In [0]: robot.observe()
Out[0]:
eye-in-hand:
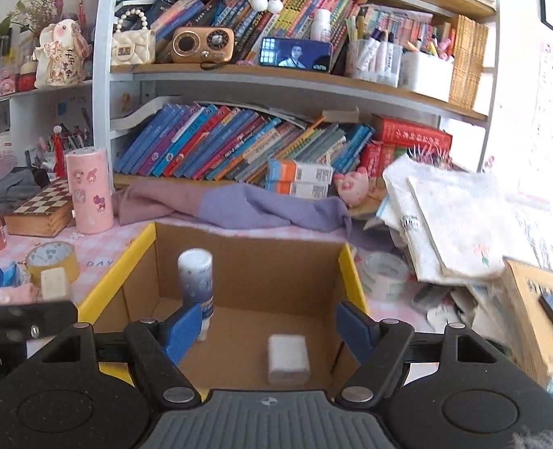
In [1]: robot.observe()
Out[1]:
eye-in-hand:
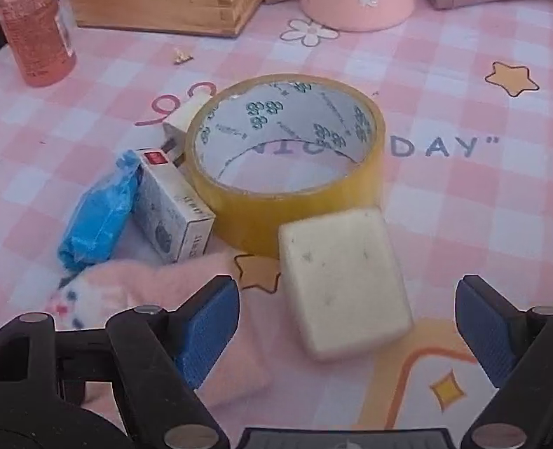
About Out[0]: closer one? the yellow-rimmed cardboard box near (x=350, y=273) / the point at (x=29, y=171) The yellow-rimmed cardboard box near (x=350, y=273).
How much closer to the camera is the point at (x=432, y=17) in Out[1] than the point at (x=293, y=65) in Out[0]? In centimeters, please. 24.1 centimeters.
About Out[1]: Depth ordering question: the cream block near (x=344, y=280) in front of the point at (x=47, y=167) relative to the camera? Yes.
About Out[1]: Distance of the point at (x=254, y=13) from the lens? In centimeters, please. 36.6 centimeters.
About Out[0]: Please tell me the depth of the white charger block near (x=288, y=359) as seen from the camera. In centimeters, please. 29.8 centimeters.
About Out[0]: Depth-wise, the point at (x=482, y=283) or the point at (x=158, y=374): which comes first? The point at (x=158, y=374).
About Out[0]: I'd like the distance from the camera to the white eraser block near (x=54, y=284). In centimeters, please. 33.1 centimeters.
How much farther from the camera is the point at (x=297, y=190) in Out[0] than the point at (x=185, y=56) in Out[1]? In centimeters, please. 35.5 centimeters.
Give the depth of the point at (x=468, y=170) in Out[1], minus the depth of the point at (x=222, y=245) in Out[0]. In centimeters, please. -9.7 centimeters.
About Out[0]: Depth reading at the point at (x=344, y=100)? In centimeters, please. 78.3 centimeters.
